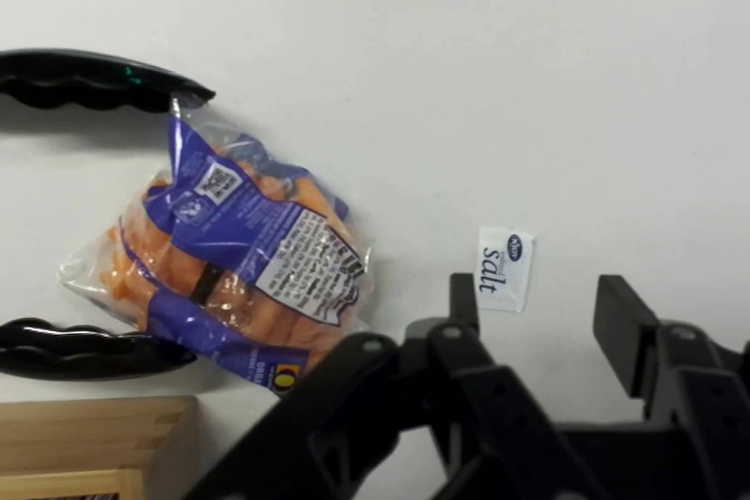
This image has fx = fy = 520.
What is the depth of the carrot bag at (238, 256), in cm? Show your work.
Real span ≈ 8.1 cm
Opposite edges: (182, 345), (296, 167)
Span in pixels = √((296 − 182)² + (345 − 167)²) = 211 px
Depth = focal length × real span / span in pixels = 520 × 8.1 / 211 = 20.0 cm
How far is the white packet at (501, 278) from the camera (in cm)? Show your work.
Real span ≈ 3.8 cm
Opposite edges: (498, 309), (508, 228)
Span in pixels = √((508 − 498)² + (309 − 228)²) = 82 px
Depth = focal length × real span / span in pixels = 520 × 3.8 / 82 = 24.1 cm
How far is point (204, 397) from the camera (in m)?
0.226
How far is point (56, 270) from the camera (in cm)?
20.9
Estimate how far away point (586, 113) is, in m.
0.237
